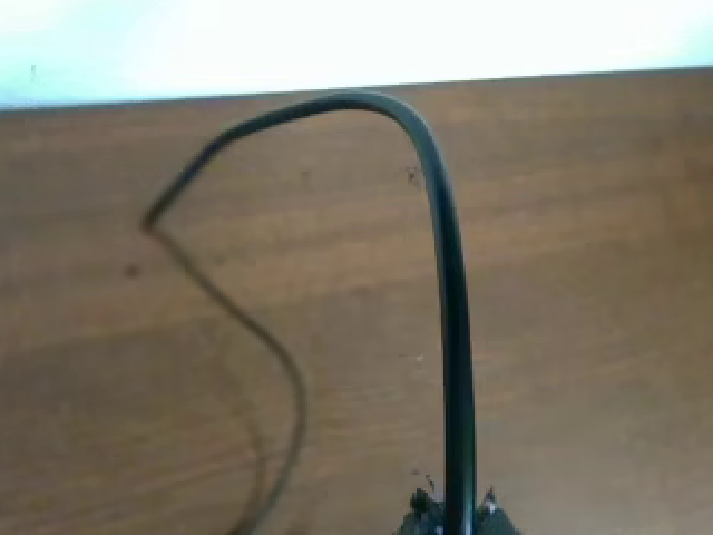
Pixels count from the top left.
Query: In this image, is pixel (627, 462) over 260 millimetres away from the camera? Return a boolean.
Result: True
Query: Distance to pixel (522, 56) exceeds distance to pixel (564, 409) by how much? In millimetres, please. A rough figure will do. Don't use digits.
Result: Eighty-one millimetres.
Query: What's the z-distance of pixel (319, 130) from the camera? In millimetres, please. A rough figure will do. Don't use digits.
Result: Five hundred ten millimetres.
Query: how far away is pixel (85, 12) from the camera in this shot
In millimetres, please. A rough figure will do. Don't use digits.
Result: Four hundred fourteen millimetres.
